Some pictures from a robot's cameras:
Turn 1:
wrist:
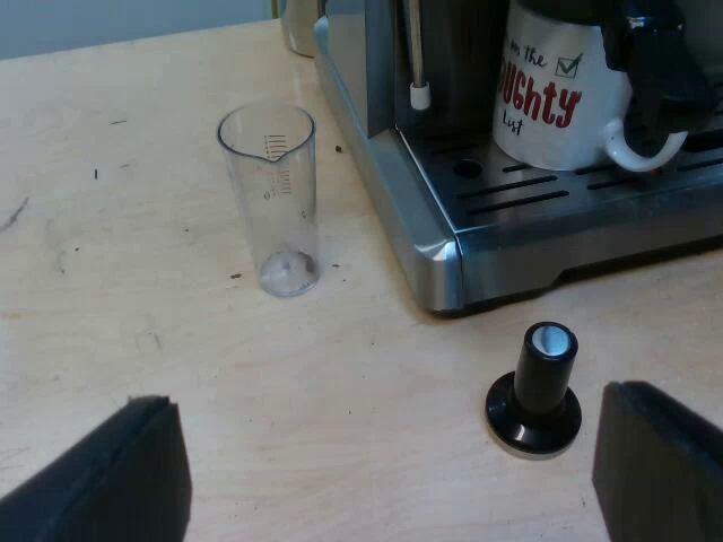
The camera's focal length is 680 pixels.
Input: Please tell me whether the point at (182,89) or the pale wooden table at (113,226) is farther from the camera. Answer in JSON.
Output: {"estimate": "point at (182,89)"}
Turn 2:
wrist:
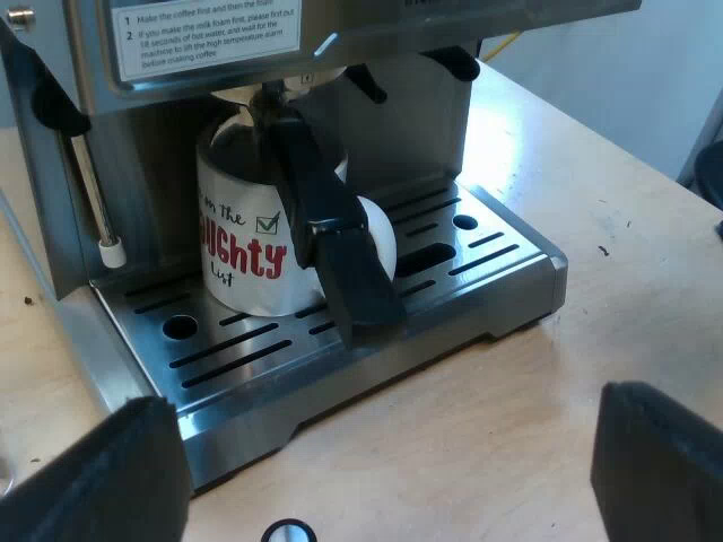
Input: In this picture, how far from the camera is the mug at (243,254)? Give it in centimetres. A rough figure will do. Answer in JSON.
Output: {"estimate_cm": 37}
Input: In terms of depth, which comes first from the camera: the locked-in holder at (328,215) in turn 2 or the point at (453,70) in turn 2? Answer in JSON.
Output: {"estimate": "locked-in holder at (328,215) in turn 2"}
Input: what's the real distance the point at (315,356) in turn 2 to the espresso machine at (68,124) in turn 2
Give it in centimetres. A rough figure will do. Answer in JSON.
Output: {"estimate_cm": 17}
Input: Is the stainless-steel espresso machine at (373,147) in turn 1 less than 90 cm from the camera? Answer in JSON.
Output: {"estimate": true}
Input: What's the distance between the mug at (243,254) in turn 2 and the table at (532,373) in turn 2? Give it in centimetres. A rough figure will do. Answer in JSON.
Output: {"estimate_cm": 22}
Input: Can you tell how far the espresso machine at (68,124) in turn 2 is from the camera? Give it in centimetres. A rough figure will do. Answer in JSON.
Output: {"estimate_cm": 33}
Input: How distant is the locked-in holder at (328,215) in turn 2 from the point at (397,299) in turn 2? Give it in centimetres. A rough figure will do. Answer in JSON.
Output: {"estimate_cm": 4}
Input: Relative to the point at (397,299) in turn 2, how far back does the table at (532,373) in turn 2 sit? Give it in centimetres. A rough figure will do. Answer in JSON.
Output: {"estimate_cm": 25}
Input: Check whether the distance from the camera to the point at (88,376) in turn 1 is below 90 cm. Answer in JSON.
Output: {"estimate": true}
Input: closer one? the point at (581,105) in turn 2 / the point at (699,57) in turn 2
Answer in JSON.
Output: {"estimate": "point at (699,57) in turn 2"}
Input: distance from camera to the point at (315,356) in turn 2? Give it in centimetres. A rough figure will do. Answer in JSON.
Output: {"estimate_cm": 39}
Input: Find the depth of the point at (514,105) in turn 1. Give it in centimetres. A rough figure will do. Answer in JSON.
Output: {"estimate_cm": 41}
